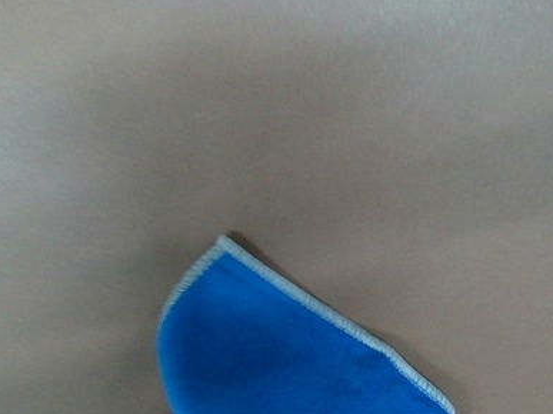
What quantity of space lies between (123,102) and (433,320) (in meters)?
0.179

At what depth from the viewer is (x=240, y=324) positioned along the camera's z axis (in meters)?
0.270

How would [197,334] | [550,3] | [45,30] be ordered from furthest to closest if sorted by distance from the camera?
[197,334]
[45,30]
[550,3]

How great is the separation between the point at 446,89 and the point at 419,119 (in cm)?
1.6

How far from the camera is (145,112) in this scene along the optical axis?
0.252 m

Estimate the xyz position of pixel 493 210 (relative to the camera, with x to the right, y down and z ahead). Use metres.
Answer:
(0.097, 0.002, 0.249)

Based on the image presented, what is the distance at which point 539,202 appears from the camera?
9.67 inches

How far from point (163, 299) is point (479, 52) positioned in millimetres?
185

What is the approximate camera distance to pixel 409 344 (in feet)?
0.895

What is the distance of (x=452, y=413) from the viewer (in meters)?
0.274

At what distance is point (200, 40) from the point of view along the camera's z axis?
24.1 centimetres

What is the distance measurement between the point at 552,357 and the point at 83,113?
9.95 inches

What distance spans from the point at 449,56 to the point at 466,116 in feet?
0.085

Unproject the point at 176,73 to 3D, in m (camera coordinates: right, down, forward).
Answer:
(-0.043, -0.057, 0.246)

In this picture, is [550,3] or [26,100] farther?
[26,100]

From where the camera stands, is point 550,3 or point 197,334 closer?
point 550,3

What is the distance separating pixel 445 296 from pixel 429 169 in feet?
0.207

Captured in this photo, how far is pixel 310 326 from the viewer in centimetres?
27.1

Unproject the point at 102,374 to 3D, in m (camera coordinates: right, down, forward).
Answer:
(-0.097, 0.093, 0.298)

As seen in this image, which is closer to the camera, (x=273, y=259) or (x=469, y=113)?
(x=469, y=113)

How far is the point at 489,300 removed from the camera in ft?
0.858

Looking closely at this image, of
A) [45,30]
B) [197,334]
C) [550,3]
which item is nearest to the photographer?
[550,3]

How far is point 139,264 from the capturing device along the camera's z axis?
275mm
